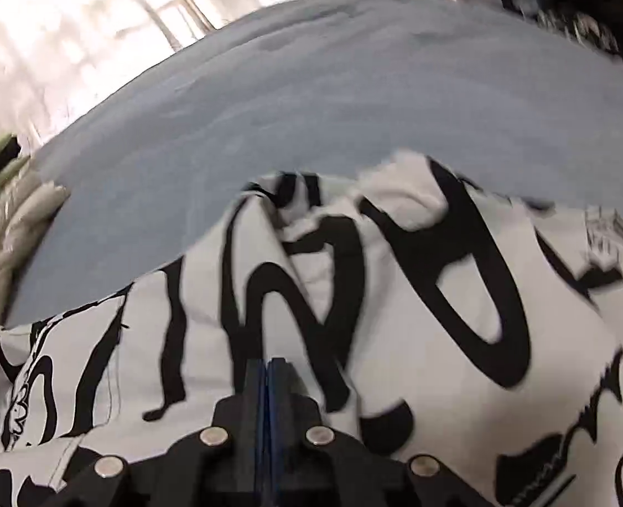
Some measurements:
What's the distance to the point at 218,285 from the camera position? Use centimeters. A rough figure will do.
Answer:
15 centimeters
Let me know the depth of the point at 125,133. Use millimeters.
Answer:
449 millimeters
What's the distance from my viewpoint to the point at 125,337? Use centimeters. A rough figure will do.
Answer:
15 centimeters
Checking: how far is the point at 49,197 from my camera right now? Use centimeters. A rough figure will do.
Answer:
36 centimeters
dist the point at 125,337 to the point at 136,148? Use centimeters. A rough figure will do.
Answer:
32 centimeters
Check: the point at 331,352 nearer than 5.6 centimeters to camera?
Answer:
no
